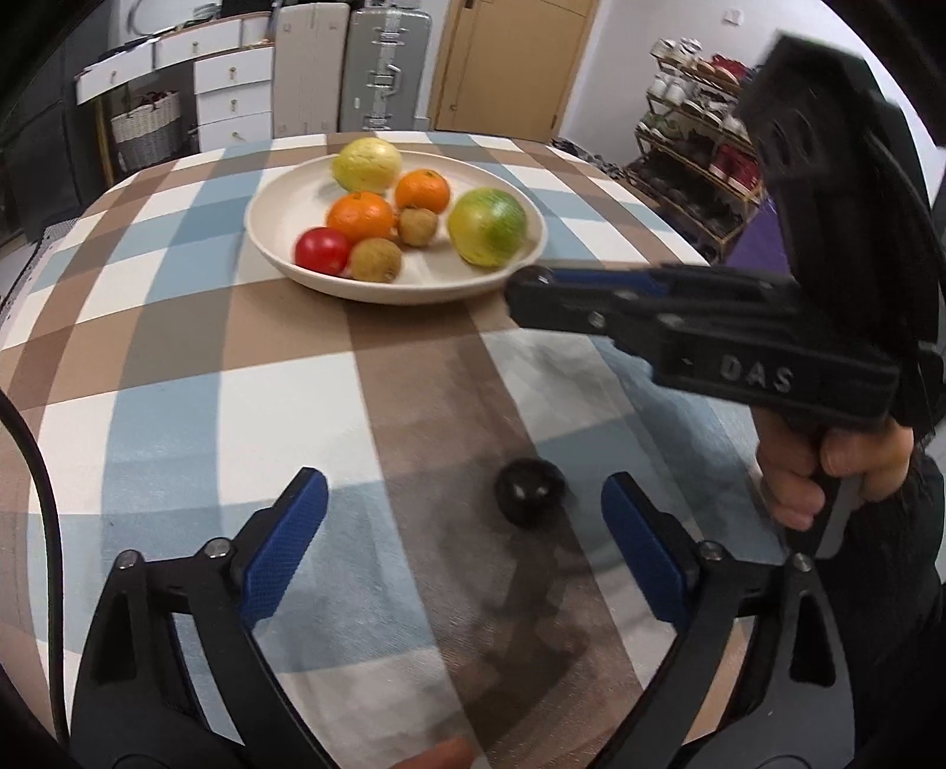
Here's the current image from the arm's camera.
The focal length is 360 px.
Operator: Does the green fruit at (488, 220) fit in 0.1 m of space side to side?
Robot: yes
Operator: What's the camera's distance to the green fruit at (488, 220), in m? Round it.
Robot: It's 0.21 m away.
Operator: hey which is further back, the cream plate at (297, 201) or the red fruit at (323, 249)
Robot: My answer is the cream plate.
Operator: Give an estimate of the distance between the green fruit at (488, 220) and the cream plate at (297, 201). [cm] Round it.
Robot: About 16 cm, straight-line.
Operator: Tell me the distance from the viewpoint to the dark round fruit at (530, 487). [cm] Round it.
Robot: Roughly 14 cm.
